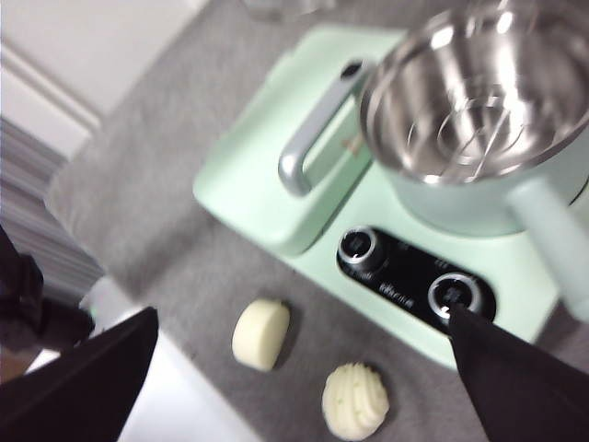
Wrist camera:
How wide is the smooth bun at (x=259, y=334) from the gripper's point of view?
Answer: About 1.9 in.
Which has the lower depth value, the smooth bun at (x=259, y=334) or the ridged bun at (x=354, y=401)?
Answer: The ridged bun.
